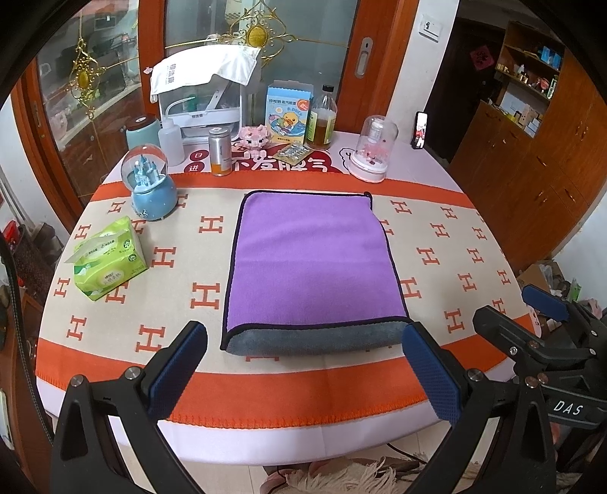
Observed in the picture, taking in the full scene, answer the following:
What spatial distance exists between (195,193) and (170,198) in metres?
0.073

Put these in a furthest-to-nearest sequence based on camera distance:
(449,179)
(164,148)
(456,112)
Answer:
(456,112), (449,179), (164,148)

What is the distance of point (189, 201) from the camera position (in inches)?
17.81

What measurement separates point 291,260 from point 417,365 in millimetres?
312

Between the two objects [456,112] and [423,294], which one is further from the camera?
[456,112]

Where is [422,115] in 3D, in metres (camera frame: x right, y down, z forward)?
(0.466, -0.551, 0.699)

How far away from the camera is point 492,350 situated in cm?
33.0

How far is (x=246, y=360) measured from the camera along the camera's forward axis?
0.292m

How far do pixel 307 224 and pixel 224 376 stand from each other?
30.2 centimetres

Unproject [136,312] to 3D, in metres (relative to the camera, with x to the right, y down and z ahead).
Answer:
(-0.266, 0.088, 0.299)

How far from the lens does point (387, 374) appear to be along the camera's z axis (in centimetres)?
30.1

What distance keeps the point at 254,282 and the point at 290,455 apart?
0.262 meters

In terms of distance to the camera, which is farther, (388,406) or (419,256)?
(419,256)

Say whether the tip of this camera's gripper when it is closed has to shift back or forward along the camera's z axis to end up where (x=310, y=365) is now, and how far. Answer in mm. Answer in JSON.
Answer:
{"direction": "forward", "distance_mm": 169}

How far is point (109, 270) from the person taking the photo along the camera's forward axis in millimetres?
279

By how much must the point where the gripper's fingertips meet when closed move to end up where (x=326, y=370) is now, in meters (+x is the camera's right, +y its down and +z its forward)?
(0.034, 0.122, 0.167)

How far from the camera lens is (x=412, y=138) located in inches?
30.24

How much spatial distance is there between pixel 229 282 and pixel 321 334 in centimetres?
16.2

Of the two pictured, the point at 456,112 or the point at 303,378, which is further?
the point at 456,112

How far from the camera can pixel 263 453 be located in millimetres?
217

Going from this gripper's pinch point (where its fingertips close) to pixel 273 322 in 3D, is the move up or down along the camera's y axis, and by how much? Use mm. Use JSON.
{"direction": "down", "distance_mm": 58}

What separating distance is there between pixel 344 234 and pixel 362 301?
14.0cm

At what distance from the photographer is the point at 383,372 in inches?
11.91

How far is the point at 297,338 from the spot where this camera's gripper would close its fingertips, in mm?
189

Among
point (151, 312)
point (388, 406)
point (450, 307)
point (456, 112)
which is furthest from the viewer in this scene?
point (456, 112)

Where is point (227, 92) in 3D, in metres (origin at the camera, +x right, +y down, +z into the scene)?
(-0.203, -0.444, 0.492)

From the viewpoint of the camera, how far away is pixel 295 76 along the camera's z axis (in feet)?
2.073
